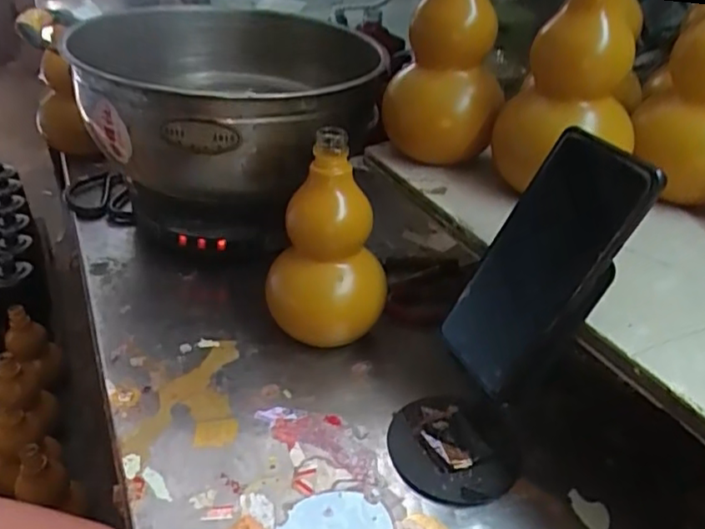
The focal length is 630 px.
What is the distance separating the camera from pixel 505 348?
1.331 feet

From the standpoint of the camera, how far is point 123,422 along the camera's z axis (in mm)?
450

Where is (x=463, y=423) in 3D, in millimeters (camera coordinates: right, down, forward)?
(81, 116, 463)

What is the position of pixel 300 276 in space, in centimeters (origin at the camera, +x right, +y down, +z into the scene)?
(-4.3, 1.0, 51.9)

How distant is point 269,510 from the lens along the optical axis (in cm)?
39.9

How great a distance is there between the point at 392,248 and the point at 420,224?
0.164ft

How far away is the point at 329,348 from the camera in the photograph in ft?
1.771

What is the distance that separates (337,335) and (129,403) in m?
0.176

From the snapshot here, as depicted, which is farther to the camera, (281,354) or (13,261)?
(13,261)

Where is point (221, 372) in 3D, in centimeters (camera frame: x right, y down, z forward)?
(-10.4, 8.6, 49.9)

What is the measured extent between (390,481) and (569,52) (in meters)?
0.320

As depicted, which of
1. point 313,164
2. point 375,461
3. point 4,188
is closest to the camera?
point 375,461

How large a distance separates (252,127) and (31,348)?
2.515 feet

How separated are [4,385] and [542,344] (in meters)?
0.871

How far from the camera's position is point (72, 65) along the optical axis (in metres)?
0.521

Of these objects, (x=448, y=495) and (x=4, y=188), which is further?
(x=4, y=188)

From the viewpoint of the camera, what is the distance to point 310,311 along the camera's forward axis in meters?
0.527

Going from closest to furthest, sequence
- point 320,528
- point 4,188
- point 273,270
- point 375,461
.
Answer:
1. point 320,528
2. point 375,461
3. point 273,270
4. point 4,188

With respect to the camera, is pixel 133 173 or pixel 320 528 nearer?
pixel 320 528

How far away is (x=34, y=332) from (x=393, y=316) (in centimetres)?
74.1

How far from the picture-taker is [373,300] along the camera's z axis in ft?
1.753

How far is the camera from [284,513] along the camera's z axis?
39.8cm

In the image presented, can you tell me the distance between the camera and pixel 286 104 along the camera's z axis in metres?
0.505
